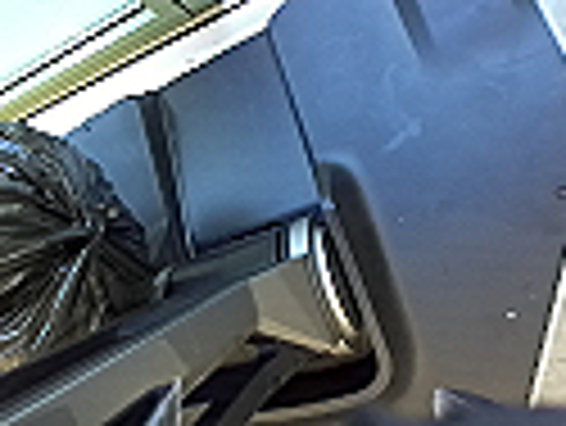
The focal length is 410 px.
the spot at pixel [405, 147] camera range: 0.39 m
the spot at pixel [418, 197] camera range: 0.38 m
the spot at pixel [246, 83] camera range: 0.49 m
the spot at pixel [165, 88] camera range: 0.55 m
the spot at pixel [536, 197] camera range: 0.35 m
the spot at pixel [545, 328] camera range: 0.34 m
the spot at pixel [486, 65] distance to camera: 0.37 m
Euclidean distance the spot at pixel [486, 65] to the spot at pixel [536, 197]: 0.12 m
